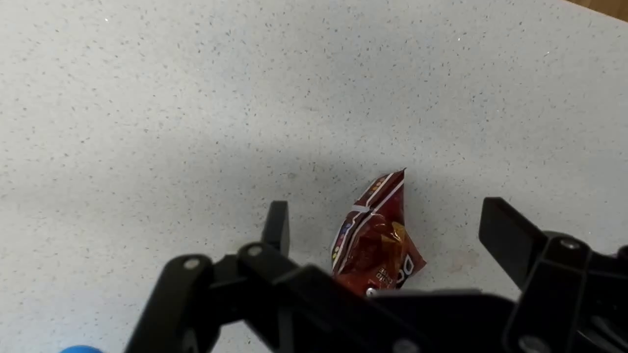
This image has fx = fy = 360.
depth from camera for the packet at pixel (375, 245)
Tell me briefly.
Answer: Somewhere near 32.7 centimetres.
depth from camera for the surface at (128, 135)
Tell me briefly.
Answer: Somewhere near 33.5 centimetres.
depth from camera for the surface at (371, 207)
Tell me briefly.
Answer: Somewhere near 34.1 centimetres.
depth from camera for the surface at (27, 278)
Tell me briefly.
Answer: Somewhere near 36.6 centimetres.
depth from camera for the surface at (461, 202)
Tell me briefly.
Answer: Somewhere near 40.9 centimetres.
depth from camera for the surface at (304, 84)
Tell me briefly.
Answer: Somewhere near 34.2 centimetres.
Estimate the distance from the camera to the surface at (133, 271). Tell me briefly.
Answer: Estimated at 38.0 centimetres.
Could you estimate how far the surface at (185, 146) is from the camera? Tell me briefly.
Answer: The camera is 34.5 centimetres from the surface at (185, 146).
